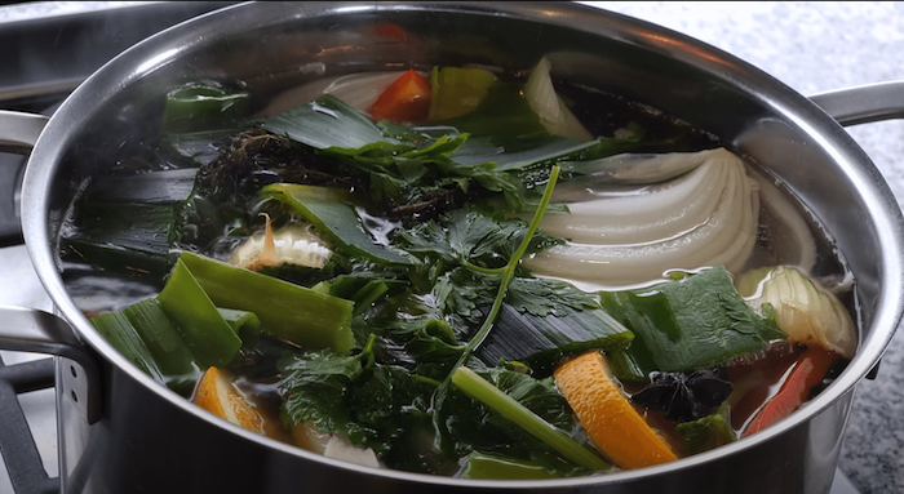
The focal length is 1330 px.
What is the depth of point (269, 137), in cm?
42.9
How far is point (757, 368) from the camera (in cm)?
37.9
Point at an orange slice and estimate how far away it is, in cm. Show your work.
Location: (610, 414)
Endpoints: (566, 363), (651, 464)
Size in pixels = √((651 - 566)² + (464 - 363)²) = 132 px
Physical size ≈ 3.4 cm
Distance = focal length × physical size / size in pixels = 1330 × 3.4 / 132 = 34.3 cm
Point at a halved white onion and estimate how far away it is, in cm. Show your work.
Location: (659, 228)
Endpoints: (527, 265), (757, 200)
Size in pixels = √((757 - 527)² + (265 - 200)²) = 239 px
Physical size ≈ 7.6 cm
Distance = focal length × physical size / size in pixels = 1330 × 7.6 / 239 = 42.3 cm
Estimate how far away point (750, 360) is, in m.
0.38
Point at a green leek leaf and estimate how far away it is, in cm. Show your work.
Location: (686, 325)
Endpoints: (612, 316), (772, 321)
Size in pixels = √((772 - 612)² + (321 - 316)²) = 160 px
Physical size ≈ 4.5 cm
Distance = focal length × physical size / size in pixels = 1330 × 4.5 / 160 = 37.4 cm
